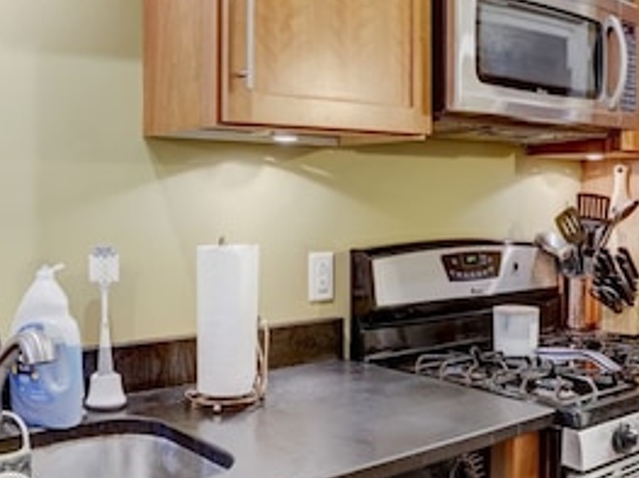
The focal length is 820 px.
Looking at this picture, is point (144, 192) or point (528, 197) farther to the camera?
point (528, 197)

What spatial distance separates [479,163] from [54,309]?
1.34m

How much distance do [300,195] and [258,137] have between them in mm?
224

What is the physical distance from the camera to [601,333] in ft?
8.14

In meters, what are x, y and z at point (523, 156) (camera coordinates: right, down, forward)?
(0.62, -0.25, 2.50)

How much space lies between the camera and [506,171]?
2450 mm

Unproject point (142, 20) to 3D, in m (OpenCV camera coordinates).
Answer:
(-0.36, -0.45, 1.67)

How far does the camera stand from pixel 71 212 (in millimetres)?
1610

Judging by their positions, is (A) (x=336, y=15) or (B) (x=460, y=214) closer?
(A) (x=336, y=15)

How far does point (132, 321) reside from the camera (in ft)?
5.56

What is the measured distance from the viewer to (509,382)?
179 centimetres

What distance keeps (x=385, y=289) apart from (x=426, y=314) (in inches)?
6.3

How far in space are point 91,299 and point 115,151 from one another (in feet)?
0.99

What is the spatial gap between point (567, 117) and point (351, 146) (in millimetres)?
525

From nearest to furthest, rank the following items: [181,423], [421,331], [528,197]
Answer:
[181,423]
[421,331]
[528,197]

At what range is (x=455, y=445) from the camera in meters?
1.38

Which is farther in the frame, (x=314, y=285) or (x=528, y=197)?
(x=528, y=197)

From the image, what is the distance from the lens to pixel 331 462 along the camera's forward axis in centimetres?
127

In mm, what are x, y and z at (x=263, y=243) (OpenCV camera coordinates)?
(-130, 10, 1905)

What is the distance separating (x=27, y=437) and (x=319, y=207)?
0.90m

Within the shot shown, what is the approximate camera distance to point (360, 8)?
5.32 ft

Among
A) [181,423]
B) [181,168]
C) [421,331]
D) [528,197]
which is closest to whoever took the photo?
[181,423]

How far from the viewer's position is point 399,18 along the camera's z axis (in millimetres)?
1688
